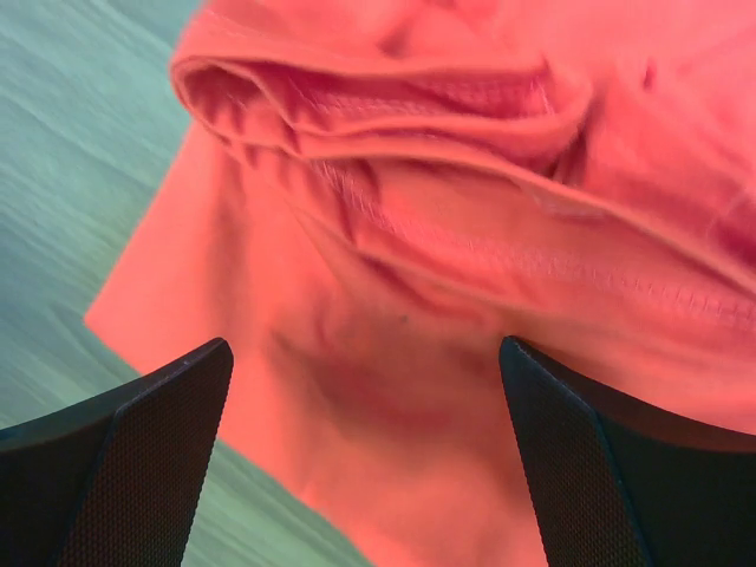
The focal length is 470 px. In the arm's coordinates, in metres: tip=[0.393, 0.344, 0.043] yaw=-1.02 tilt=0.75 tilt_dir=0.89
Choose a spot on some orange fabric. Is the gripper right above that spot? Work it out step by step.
Orange fabric: at (408, 183)
Where the gripper would land: (373, 337)
Gap right in the image ≈ 0.013 m
Gap up in the image ≈ 0.050 m
Image right, in the arm's axes = (cos(yaw), sin(yaw)) = (cos(-1.02), sin(-1.02)) = (0.523, -0.852)
Image up, in the arm's axes = (-sin(yaw), cos(yaw)) = (0.852, 0.523)
Move = gap right * image right + gap up * image up = 0.013 * (0.523, -0.852) + 0.050 * (0.852, 0.523) = (0.049, 0.015) m
Target = tip + move = (0.393, 0.344) + (0.049, 0.015) = (0.442, 0.359) m
Distance to move = sqrt(0.049^2 + 0.015^2) = 0.051 m
Lined up (within 0.02 m)? 0.051 >= 0.02, so no
